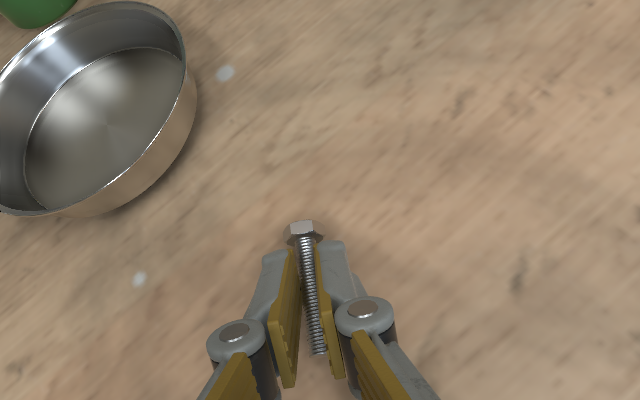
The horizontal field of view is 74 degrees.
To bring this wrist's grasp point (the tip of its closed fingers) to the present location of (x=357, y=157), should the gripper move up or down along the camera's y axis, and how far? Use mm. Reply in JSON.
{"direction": "up", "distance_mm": 58}

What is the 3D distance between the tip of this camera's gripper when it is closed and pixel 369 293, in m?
0.043

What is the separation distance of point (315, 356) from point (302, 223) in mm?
56

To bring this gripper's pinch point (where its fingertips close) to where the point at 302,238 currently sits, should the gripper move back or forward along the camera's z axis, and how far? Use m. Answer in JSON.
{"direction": "forward", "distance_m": 0.021}

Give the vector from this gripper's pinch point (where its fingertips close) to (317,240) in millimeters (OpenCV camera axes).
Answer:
(4, -16, 28)

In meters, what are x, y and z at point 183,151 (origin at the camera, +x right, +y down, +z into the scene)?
(-0.085, -0.030, 0.266)

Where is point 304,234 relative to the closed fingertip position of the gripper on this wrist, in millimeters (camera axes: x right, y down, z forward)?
(-2, -20, 19)

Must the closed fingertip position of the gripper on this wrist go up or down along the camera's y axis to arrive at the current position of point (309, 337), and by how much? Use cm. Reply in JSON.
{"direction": "down", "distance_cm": 2.1}

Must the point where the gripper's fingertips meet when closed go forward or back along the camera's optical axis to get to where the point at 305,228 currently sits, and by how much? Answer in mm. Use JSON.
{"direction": "forward", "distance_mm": 19}

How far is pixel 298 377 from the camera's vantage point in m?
0.194

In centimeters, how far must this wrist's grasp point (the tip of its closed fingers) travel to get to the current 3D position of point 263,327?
4.6

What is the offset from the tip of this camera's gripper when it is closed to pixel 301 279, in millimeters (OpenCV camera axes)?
(-3, -1, 15)

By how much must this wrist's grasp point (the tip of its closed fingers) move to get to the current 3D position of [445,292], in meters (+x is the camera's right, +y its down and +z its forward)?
(0.061, 0.006, 0.022)

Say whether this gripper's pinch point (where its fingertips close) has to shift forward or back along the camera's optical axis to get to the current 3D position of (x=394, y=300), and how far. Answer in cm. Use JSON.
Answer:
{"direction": "forward", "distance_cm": 2.7}

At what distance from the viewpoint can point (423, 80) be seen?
24.0cm

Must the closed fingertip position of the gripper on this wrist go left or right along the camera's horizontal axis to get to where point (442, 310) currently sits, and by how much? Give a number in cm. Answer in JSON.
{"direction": "right", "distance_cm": 5.9}

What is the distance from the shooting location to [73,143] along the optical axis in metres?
0.278

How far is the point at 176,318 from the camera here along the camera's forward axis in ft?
0.727
